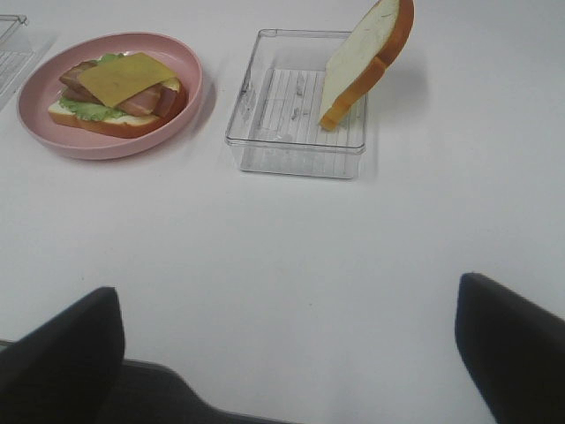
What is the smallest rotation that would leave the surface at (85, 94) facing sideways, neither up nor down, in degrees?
65 deg.
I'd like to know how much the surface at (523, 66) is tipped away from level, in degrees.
0 deg.
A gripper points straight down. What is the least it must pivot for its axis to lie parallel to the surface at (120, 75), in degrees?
83 deg.
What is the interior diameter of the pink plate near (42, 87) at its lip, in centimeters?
19.6 centimeters.
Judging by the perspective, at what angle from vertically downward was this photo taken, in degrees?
36 deg.
